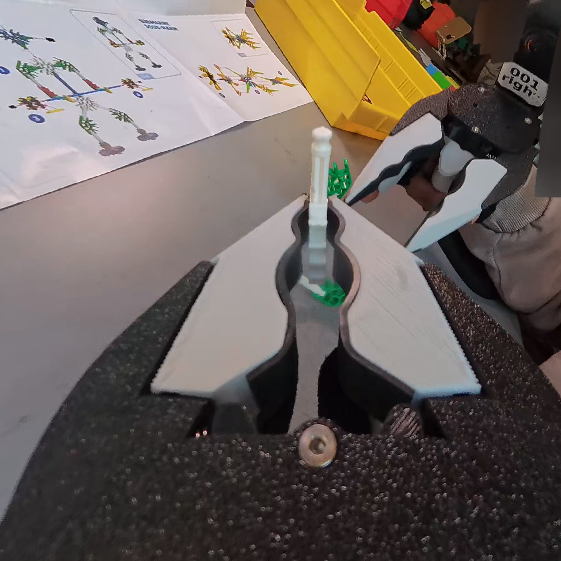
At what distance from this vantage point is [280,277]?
0.09 meters

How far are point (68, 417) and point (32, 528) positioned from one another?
16mm

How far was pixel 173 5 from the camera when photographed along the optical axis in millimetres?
324

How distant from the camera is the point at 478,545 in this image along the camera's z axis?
0.146 feet

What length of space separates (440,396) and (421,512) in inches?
0.85

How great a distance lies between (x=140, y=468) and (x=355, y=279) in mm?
59

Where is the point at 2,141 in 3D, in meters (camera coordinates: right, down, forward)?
(-0.137, -0.072, 0.179)

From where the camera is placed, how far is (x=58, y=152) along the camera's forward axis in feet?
0.63

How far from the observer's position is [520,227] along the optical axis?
30.6 cm

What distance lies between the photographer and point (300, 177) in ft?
1.01

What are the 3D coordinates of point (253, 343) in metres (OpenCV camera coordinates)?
(-0.005, 0.013, 0.077)

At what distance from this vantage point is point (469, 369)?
6.6cm

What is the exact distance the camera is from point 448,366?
67 mm

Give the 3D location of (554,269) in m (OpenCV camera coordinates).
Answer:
(0.300, -0.013, 0.327)

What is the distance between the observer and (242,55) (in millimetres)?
372

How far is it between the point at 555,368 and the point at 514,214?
153mm

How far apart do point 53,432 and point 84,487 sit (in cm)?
1.3
